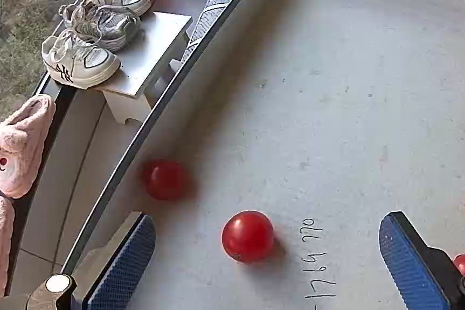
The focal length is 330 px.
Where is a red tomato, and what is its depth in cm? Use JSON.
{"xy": [247, 235], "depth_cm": 13.2}
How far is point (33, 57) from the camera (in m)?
0.808
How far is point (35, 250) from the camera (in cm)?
58.6
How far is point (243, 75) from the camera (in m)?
0.209
